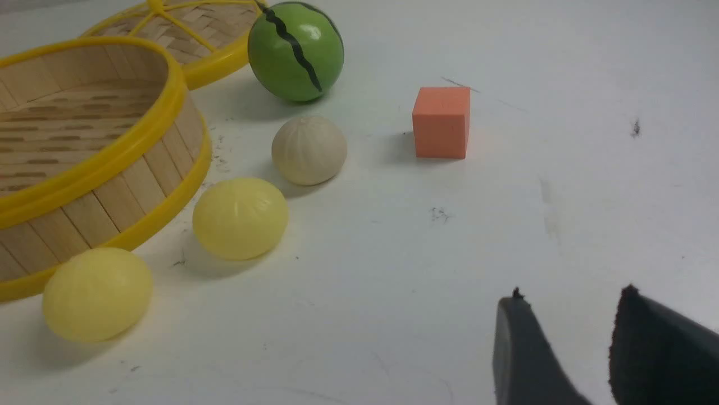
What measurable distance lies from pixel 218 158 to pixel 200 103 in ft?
0.300

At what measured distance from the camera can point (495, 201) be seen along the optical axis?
303 mm

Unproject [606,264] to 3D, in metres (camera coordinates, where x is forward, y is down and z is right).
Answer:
(0.260, 0.027, 0.120)

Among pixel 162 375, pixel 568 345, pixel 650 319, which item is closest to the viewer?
pixel 650 319

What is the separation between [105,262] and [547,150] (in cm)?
26.8

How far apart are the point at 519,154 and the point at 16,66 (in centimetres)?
39.5

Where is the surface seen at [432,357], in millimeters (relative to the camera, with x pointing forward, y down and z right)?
(237, 68, 29)

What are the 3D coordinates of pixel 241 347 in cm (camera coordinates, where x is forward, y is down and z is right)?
(25.7, 6.8, -6.5)

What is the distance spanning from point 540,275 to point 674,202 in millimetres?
92

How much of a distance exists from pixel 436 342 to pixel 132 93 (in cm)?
32.0

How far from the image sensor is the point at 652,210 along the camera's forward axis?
28.1 cm

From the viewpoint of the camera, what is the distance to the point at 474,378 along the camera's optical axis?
0.744 feet

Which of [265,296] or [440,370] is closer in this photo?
[440,370]

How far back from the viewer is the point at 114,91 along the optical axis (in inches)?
16.44

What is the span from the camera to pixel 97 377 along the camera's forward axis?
257 millimetres

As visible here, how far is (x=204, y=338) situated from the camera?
264mm

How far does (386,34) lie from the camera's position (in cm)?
48.5

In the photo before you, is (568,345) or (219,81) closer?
(568,345)

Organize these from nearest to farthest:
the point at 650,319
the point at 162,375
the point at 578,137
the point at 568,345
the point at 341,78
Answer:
the point at 650,319 → the point at 568,345 → the point at 162,375 → the point at 578,137 → the point at 341,78

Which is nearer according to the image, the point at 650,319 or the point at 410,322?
the point at 650,319

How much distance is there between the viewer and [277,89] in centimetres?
39.2

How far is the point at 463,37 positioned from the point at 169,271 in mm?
318

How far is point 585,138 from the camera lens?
333mm
